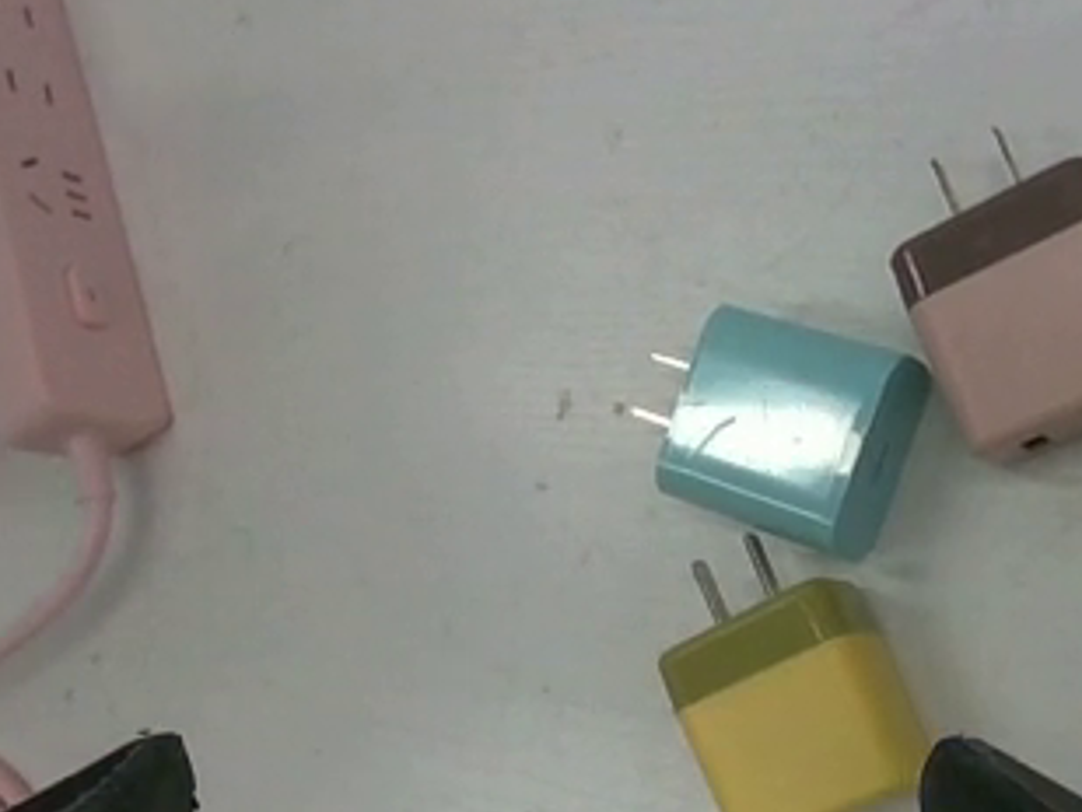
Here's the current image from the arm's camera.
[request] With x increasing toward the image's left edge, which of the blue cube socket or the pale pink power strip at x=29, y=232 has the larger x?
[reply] The pale pink power strip.
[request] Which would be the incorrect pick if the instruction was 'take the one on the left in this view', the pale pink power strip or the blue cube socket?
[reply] The blue cube socket.
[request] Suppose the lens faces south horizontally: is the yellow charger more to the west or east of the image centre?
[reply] West.
